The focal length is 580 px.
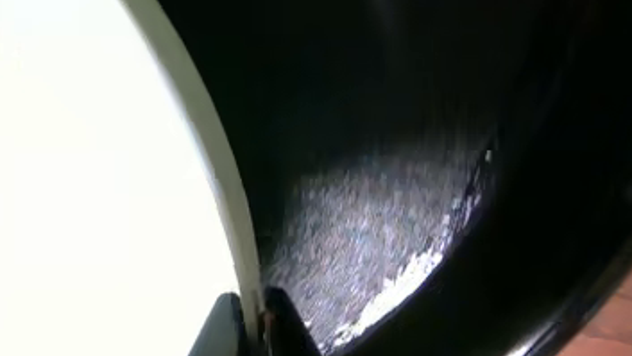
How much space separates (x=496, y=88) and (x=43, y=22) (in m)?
0.08

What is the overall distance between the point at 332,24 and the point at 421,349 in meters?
0.07

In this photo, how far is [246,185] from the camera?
4.72 inches

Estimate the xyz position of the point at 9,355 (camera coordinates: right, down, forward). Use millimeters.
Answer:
(-75, 43, 137)

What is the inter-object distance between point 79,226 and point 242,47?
0.05 meters

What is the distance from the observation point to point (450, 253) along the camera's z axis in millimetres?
115

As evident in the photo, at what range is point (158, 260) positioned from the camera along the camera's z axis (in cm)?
11.3

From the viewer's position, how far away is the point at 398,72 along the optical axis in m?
0.10

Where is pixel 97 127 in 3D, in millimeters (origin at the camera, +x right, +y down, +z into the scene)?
(-41, -9, 105)

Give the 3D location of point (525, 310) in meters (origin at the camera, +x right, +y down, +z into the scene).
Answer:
(0.038, 0.024, 0.116)

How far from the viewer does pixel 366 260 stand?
0.12 meters

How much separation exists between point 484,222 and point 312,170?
3.3cm

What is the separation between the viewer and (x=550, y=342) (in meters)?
0.12

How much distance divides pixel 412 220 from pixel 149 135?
5.2 cm

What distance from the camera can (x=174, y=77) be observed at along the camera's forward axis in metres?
0.10

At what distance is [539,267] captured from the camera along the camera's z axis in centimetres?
11.2

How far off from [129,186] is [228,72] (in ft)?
0.10

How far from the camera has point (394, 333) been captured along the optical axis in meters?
0.12
